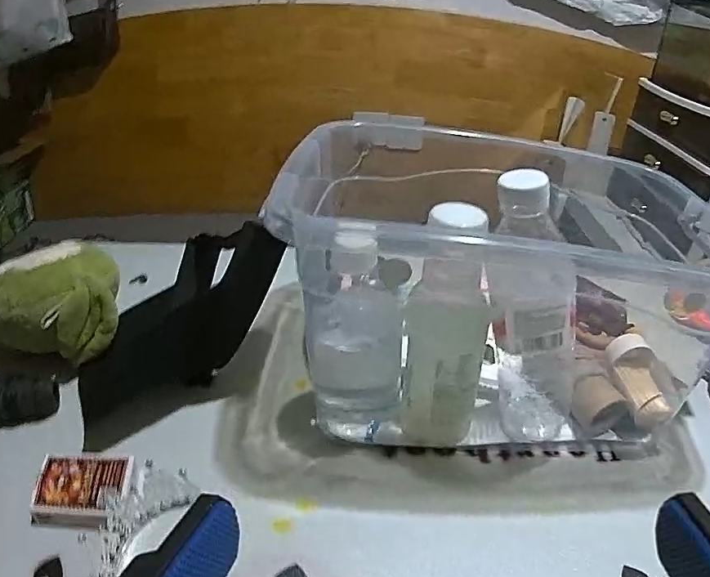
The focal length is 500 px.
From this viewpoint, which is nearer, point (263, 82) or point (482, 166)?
point (482, 166)

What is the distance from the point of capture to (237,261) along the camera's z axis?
15.15 inches

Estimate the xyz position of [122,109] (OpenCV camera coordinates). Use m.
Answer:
(-0.617, -0.475, 1.152)

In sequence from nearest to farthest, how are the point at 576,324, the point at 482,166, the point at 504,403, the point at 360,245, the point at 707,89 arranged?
the point at 360,245 → the point at 576,324 → the point at 504,403 → the point at 482,166 → the point at 707,89

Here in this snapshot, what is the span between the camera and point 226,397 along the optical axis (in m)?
0.447

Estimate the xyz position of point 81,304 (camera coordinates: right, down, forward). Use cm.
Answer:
(-26.1, 0.7, 42.5)

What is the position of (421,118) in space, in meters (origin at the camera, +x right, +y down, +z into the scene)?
(0.145, -0.407, 1.145)

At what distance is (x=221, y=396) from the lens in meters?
0.447

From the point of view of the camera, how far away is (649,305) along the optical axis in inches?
11.51

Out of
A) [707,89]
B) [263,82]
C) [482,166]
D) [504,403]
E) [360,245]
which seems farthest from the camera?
[263,82]

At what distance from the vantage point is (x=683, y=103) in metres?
0.669

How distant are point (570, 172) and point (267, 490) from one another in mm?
425

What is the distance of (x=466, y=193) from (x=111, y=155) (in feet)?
3.551

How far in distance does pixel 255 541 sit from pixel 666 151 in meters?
0.850

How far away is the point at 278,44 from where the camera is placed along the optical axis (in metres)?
1.075

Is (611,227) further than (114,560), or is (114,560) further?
(611,227)

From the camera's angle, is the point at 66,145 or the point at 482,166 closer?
the point at 482,166

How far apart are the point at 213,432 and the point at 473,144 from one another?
0.368m

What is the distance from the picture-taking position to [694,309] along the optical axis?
0.292 m

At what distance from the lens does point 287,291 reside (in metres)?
0.603

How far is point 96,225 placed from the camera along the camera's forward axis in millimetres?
1250

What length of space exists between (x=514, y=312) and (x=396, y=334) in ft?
0.261

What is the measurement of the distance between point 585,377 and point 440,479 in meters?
0.140
